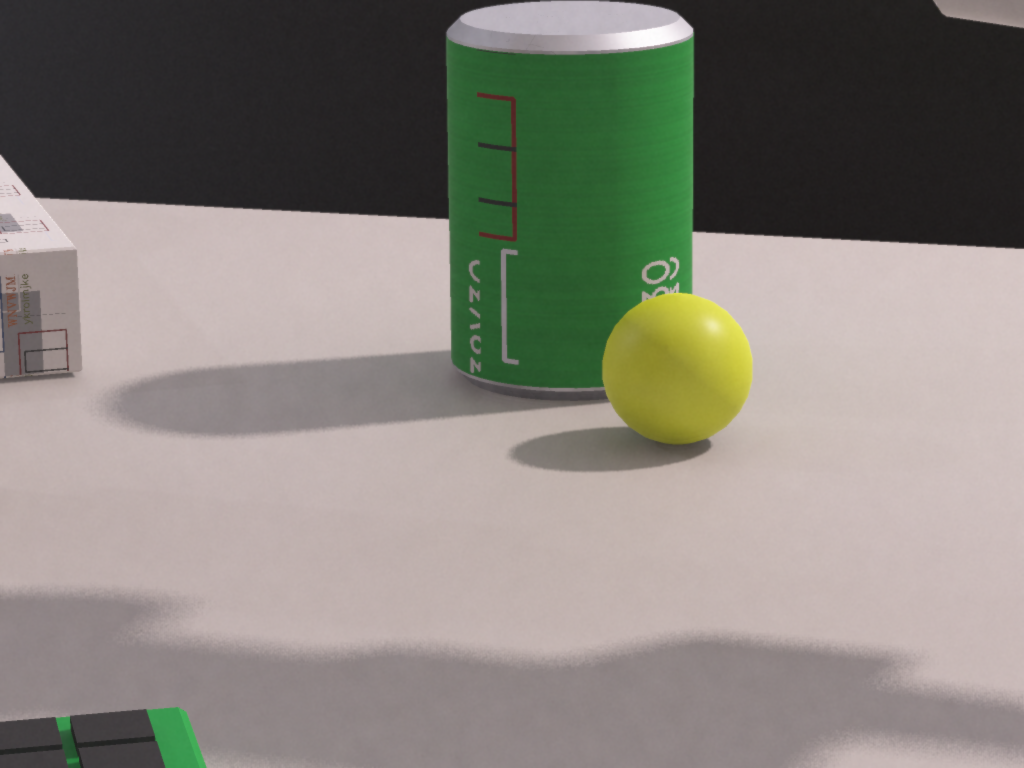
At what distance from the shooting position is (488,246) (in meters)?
0.987

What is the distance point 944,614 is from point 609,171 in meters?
0.220

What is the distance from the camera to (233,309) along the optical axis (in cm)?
110.8

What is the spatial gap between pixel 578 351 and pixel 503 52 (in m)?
0.091

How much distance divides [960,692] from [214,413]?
305mm

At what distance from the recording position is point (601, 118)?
38.10 inches

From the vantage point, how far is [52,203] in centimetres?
127.4

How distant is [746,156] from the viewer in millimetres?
1538

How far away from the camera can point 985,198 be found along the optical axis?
4.960ft

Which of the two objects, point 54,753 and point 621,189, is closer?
point 54,753

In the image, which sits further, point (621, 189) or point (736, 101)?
point (736, 101)

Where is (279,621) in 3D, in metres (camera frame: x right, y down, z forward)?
(-0.056, 0.057, 0.804)

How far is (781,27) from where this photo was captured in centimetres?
151.8

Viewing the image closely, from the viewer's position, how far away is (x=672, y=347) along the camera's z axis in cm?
92.4

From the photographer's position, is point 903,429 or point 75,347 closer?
point 903,429

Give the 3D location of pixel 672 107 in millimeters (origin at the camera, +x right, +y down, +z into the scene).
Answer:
(47, -82, 981)

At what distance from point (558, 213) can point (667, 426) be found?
0.266ft

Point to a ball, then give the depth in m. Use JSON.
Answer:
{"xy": [677, 368], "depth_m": 0.923}
